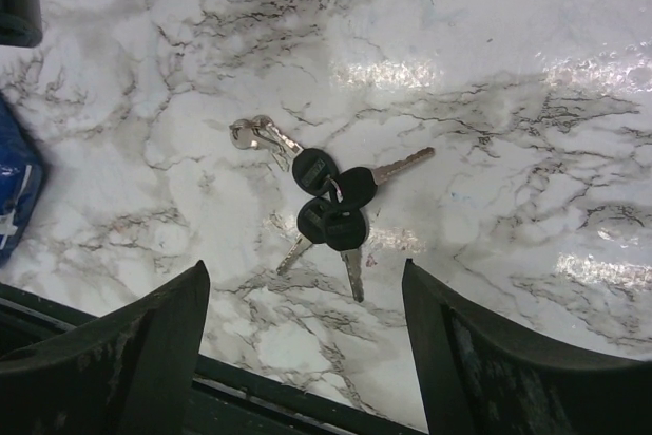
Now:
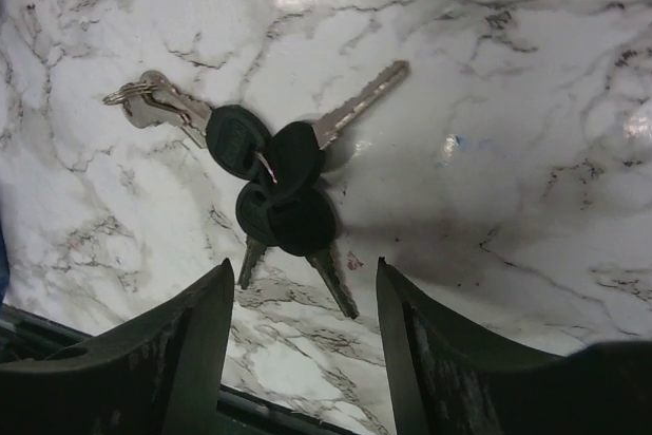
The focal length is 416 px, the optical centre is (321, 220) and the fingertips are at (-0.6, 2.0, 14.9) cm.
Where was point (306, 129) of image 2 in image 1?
[367, 172]
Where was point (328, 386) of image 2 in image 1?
[321, 360]
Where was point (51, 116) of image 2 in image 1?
[154, 125]
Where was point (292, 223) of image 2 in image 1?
[340, 229]
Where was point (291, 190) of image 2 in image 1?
[349, 207]
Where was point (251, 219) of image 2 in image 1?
[308, 223]
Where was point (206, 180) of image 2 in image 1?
[277, 192]
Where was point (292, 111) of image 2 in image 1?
[358, 160]
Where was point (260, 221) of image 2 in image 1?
[316, 225]
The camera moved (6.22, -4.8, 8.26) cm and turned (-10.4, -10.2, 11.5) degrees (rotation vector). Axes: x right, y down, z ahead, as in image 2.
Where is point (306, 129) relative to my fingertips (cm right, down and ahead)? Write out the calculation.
In image 1: (367, 172)
Lens distortion: small
Corrected for the turn = (367, 172) rotated by (10.4, 10.2, -11.5) degrees = (428, 73)
Shift in x = 428 - 306 = 122 px
Pixels from centre = 428 - 321 = 107 px
Depth = (focal length × move right - pixels from centre × move ahead) / shift = (416 × 6.22 - 107 × 8.26) / 122 = (2587.52 - 883.82) / 122 = 1703.7 / 122 = 14.0 cm
Right of the camera = (x - centre x) × depth / focal length = (306 - 321) × 14.0 / 416 = -0.5 cm
Down from the camera = (y - centre y) × depth / focal length = (129 - 220) × 14.0 / 416 = -3.1 cm
Offset = (right, down, depth) - fingertips = (-0.5, -3.1, 14.0) - (-0.6, 2.0, 14.9) = (0.1, -5.1, -0.9) cm
Would the fingertips close on that exact spot? no
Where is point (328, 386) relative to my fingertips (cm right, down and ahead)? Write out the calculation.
In image 1: (321, 360)
Lens distortion: small
Corrected for the turn = (321, 360) rotated by (10.4, 10.2, -11.5) degrees = (414, 272)
Shift in y = 272 - 386 = -114 px
Pixels from centre = 272 - 220 = 52 px
Depth = (focal length × move down - pixels from centre × move ahead) / shift = (416 × (-4.8) - 52 × 8.26) / (-114) = (-1996.8 - 429.52) / (-114) = -2426.32 / (-114) = 21.3 cm
Right of the camera = (x - centre x) × depth / focal length = (328 - 321) × 21.3 / 416 = 0.4 cm
Down from the camera = (y - centre y) × depth / focal length = (386 - 220) × 21.3 / 416 = 8.5 cm
Offset = (right, down, depth) - fingertips = (0.4, 8.5, 21.3) - (-0.6, 2.0, 14.9) = (1.0, 6.5, 6.4) cm
Would the fingertips close on that exact spot? no
